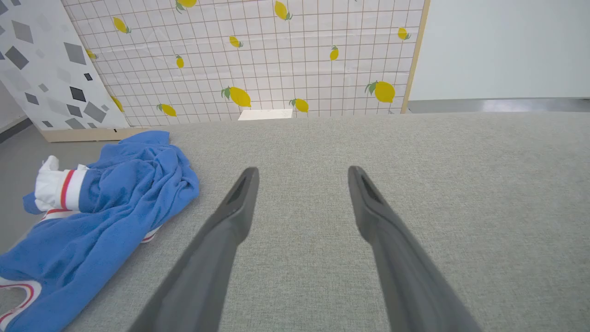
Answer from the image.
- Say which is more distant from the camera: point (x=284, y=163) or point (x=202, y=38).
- point (x=202, y=38)
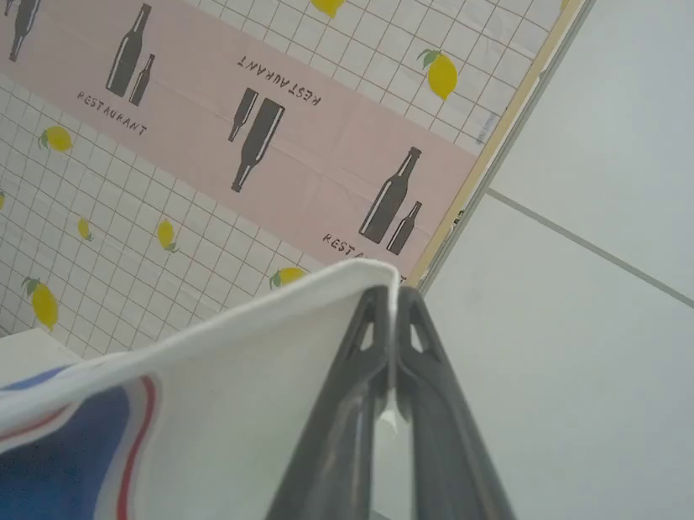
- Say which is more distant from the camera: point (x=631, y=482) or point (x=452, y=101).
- point (x=631, y=482)
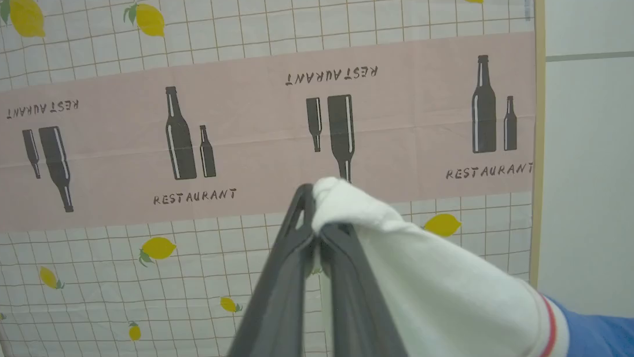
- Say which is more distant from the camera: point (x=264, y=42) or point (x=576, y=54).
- point (x=576, y=54)
